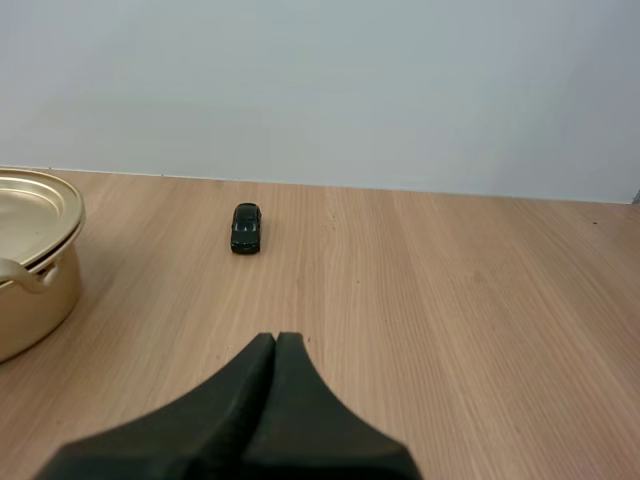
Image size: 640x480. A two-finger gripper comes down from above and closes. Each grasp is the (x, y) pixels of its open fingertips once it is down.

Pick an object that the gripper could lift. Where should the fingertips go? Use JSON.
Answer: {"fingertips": [[221, 232], [272, 232]]}

